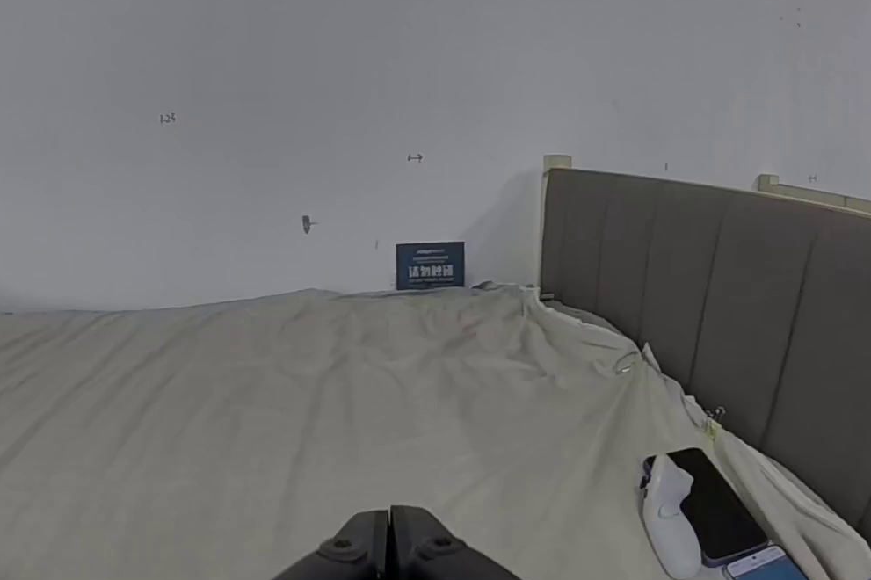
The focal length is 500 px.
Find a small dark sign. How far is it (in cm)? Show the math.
Position in the image: (425, 265)
Edge pixels: (396, 267), (463, 264)
Apparent size = sqrt((463 - 396)^2 + (267 - 264)^2) = 67 px
Physical size ≈ 17.4 cm
Distance = focal length * physical size / apparent size = 500 * 17.4 / 67 = 129.9 cm
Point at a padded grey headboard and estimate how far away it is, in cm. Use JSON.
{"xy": [817, 350], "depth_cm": 38.8}
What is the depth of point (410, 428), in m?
0.61
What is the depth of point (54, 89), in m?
1.02
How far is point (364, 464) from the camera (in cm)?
54.4
